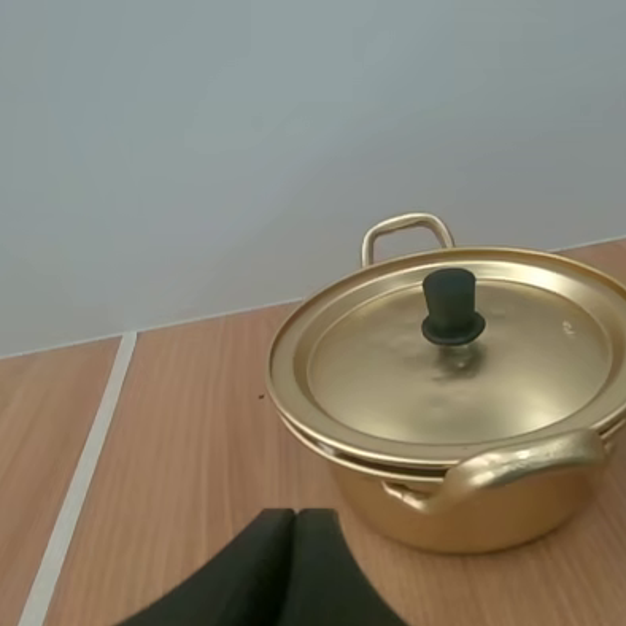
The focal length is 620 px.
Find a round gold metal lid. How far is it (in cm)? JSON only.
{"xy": [563, 358], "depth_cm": 25.5}
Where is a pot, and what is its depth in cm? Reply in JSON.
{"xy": [464, 382], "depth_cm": 24.7}
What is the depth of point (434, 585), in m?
0.259
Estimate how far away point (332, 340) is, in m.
0.296
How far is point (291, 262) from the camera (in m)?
0.466
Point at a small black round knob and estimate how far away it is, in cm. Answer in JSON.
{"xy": [453, 321], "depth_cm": 26.2}
